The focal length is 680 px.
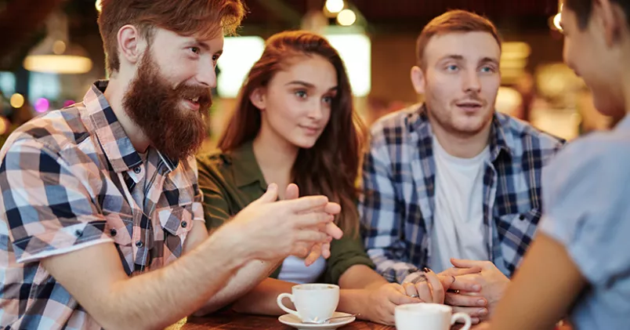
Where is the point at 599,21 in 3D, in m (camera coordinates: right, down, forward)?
(0.43, -0.22, 1.02)

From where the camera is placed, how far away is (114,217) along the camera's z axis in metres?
1.53

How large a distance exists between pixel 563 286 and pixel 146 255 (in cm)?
101

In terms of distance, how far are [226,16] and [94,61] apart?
1165cm

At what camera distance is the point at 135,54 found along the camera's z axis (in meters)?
1.65

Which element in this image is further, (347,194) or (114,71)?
(347,194)

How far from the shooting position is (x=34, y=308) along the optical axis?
56.3 inches

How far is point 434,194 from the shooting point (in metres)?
2.49

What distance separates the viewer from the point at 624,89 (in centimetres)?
102

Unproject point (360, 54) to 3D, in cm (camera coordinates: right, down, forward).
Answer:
(69, -167, 1020)

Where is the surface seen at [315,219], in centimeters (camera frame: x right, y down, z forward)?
(0, 11, 135)

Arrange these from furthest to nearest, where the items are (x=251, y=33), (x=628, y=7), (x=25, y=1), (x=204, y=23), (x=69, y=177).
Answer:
(x=251, y=33)
(x=25, y=1)
(x=204, y=23)
(x=69, y=177)
(x=628, y=7)

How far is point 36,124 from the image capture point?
1.46 metres

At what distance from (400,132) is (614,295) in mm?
1707

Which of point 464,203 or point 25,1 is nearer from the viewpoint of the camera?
point 464,203

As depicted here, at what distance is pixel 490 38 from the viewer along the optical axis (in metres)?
2.45

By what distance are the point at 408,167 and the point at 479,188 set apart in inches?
10.7

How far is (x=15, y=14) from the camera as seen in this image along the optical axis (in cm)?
624

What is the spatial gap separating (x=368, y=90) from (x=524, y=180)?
9.23 metres

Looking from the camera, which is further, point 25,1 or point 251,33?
point 251,33

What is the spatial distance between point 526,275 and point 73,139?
39.7 inches

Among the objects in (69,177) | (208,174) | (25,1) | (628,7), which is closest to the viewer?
(628,7)

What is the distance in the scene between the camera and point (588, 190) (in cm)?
90
